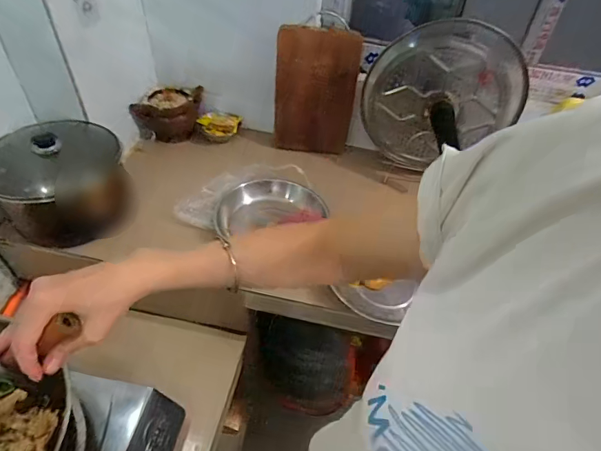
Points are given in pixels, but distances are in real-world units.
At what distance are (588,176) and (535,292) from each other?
0.060 metres

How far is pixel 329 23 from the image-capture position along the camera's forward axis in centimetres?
84.5

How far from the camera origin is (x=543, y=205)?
0.660 feet

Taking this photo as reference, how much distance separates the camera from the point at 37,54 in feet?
2.288

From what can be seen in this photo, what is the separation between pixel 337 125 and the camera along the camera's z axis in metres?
1.022

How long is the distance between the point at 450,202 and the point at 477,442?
0.139 m

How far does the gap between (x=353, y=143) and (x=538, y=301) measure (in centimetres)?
89.8

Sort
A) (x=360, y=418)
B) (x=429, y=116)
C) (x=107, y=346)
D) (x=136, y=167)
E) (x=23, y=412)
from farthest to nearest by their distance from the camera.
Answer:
1. (x=136, y=167)
2. (x=429, y=116)
3. (x=107, y=346)
4. (x=23, y=412)
5. (x=360, y=418)

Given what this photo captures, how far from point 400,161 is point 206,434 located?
0.713 m

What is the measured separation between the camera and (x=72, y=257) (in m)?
0.759

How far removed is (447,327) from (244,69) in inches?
36.88

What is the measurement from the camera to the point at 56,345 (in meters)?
0.376

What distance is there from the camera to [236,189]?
83.3cm

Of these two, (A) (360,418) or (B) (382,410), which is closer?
(B) (382,410)

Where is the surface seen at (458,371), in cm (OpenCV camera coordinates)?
(8.4, 7.7, 21.7)

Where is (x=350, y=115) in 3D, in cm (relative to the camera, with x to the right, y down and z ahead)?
(12.2, -26.9, 100.1)

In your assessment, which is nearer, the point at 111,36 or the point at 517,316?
the point at 517,316

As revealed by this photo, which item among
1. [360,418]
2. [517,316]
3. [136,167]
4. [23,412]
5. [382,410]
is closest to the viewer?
[517,316]

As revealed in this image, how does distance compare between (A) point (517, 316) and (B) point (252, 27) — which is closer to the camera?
(A) point (517, 316)

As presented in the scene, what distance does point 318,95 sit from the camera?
960 mm

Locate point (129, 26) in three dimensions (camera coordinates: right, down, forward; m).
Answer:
(-0.352, -0.408, 0.840)

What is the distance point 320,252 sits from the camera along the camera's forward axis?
0.431m

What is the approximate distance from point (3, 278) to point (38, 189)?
20.0 centimetres
